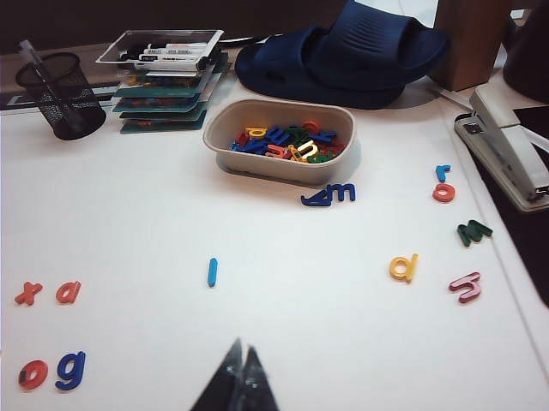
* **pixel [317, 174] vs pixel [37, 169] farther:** Pixel [37, 169]
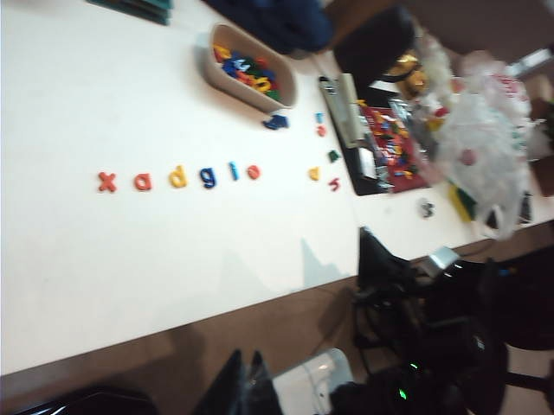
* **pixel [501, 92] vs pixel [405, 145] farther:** Pixel [501, 92]
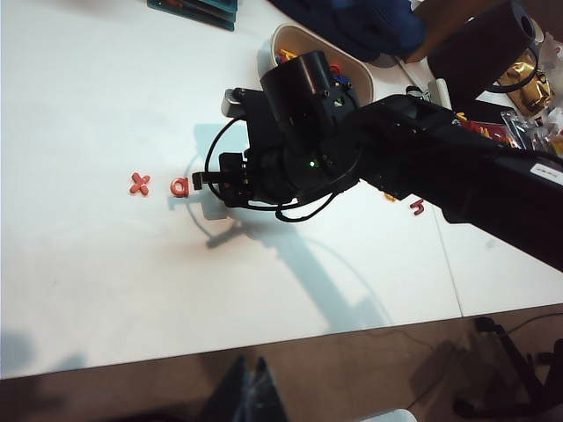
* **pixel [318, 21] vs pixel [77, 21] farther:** Pixel [318, 21]
